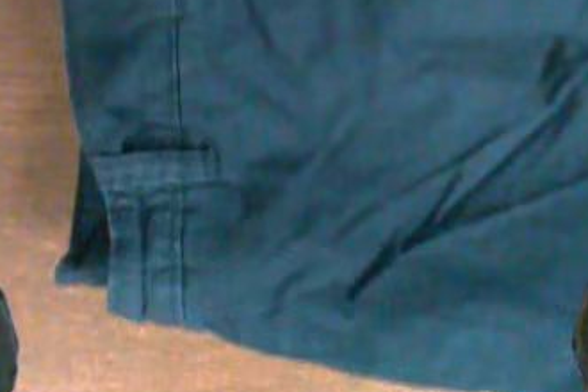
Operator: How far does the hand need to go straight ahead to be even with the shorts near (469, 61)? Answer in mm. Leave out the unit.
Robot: 190
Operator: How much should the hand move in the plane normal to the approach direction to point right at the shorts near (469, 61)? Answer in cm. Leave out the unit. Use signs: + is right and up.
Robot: [+8.1, -2.8]
